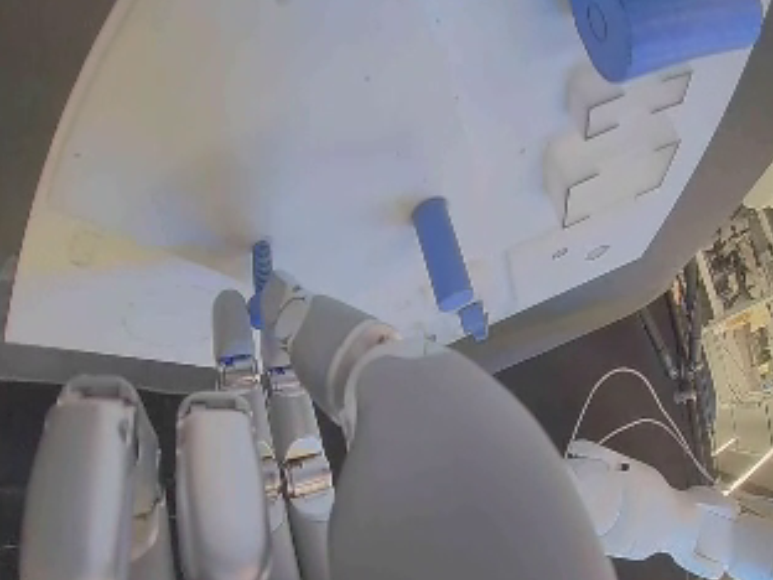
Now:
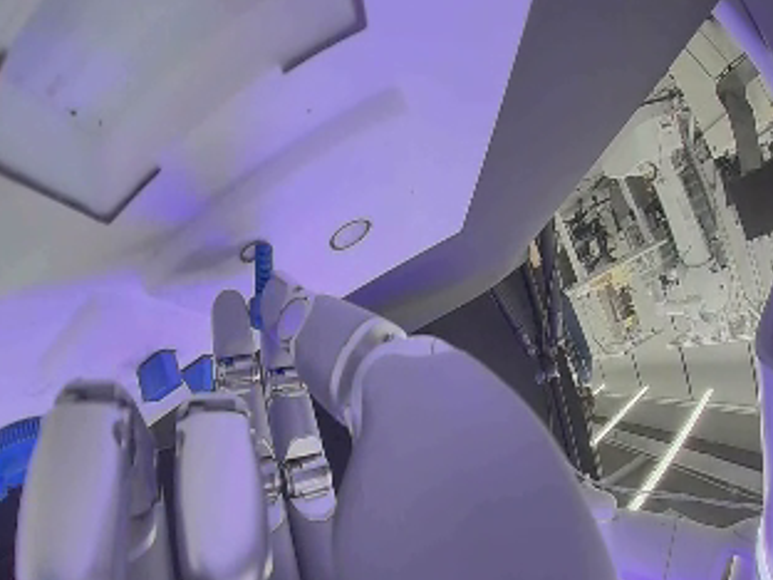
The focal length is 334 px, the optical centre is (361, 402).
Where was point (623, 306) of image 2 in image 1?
[759, 350]
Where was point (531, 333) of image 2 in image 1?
[672, 355]
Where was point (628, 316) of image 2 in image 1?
[764, 361]
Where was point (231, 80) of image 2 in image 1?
[619, 196]
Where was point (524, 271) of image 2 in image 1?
[668, 299]
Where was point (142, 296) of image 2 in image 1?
[503, 263]
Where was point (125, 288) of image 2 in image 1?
[502, 256]
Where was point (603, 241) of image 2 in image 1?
[741, 276]
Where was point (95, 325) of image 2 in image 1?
[473, 272]
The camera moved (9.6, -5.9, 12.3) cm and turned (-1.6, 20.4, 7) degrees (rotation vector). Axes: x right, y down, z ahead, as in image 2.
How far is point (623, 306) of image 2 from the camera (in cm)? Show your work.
In image 1: (759, 350)
Lens distortion: too large to triangulate
Estimated depth ≈ 281.6 cm
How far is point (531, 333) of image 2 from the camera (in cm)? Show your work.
In image 1: (672, 355)
Lens distortion: too large to triangulate
Estimated depth ≈ 67.4 cm
